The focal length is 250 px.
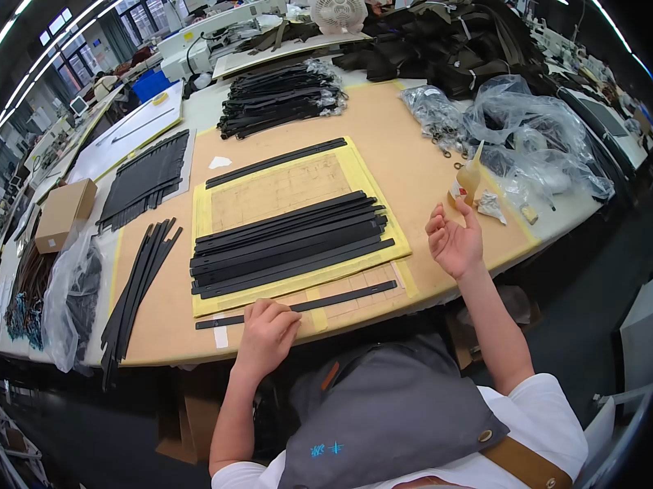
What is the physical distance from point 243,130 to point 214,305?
0.57 meters

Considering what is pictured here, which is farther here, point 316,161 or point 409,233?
point 316,161

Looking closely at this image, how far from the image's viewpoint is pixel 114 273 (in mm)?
529

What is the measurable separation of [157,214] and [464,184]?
81.8 cm

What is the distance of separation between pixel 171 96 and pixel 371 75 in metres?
1.03

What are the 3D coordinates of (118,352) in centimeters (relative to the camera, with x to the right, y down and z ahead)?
(-49.8, 27.3, 40.6)

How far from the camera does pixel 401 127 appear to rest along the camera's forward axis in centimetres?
68.5

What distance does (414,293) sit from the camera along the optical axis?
0.44 m

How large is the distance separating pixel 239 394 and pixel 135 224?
0.62 meters

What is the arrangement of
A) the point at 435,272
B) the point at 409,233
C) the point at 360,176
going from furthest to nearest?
the point at 360,176
the point at 409,233
the point at 435,272

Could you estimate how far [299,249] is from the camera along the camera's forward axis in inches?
19.42

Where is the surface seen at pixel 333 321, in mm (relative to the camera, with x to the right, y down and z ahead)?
(13, 138, 433)

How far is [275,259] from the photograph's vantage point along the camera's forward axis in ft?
1.60

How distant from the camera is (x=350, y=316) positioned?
17.09 inches

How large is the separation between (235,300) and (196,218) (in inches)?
10.46

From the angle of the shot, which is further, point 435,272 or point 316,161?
point 316,161

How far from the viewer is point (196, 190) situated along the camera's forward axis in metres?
0.63

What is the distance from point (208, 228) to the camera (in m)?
0.56

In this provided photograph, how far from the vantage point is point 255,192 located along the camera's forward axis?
598 mm

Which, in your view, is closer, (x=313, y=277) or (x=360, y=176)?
(x=313, y=277)

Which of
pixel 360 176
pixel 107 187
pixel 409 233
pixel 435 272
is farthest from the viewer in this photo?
pixel 107 187

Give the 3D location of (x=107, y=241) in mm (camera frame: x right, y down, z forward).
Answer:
(-722, -6, 593)

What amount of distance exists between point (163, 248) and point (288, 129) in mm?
513
